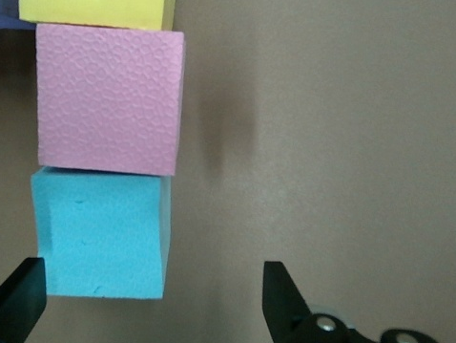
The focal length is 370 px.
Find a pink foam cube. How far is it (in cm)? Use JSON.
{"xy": [109, 82], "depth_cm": 14.9}
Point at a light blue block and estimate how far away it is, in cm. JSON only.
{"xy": [104, 222], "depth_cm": 16.1}
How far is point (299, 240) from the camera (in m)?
0.224
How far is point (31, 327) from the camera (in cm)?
13.6
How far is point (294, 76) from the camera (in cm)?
20.6
